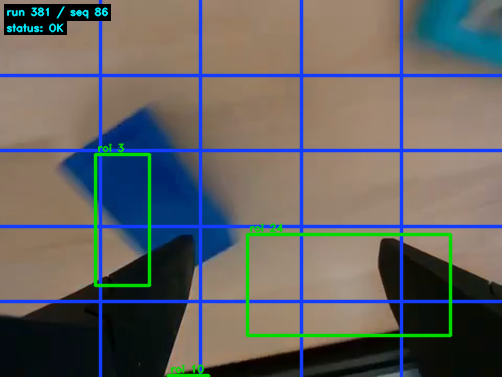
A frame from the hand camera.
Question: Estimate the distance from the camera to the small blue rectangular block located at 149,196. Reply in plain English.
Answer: Looking through the camera, the small blue rectangular block located at 149,196 is about 0.128 m away.

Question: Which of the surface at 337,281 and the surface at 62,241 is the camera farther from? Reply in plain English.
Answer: Measured from the camera, the farther of the surface at 337,281 and the surface at 62,241 is the surface at 337,281.

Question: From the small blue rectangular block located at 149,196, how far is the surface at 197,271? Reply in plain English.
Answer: The distance separating the small blue rectangular block located at 149,196 and the surface at 197,271 is roughly 0.055 m.

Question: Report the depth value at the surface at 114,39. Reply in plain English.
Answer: Measured from the camera, the surface at 114,39 is 0.118 m away.

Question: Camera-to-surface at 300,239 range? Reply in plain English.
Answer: Looking through the camera, the surface at 300,239 is about 0.162 m away.

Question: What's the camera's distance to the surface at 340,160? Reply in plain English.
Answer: Measured from the camera, the surface at 340,160 is 0.146 m away.

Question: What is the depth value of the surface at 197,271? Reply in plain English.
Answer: The surface at 197,271 is at a depth of 0.166 m.

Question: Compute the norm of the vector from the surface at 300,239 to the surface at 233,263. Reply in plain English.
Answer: The 3D distance between the surface at 300,239 and the surface at 233,263 comes to 0.035 m.

